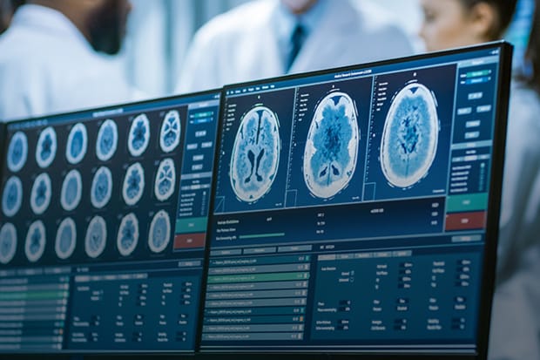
[INFO] the computer monitor @ (360, 207) - width: 0.46 m
[INFO] the computer monitor @ (360, 207) distance to camera: 1.75 m
